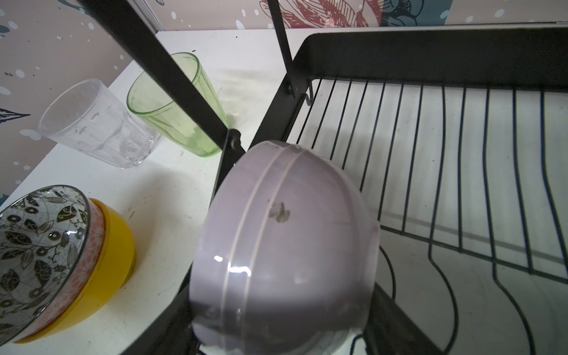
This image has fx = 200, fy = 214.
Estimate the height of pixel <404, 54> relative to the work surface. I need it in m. approximately 0.042 m
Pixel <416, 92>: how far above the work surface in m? approximately 0.000 m
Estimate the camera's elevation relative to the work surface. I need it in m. approximately 0.182 m
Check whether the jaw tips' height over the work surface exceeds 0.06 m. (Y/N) Y
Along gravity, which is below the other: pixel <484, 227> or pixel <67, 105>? pixel <484, 227>
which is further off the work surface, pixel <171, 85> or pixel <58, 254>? pixel <171, 85>
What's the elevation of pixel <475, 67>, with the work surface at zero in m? approximately 0.028 m
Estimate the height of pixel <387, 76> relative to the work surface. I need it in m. approximately 0.020 m
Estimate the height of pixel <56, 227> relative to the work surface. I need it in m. approximately 0.056 m
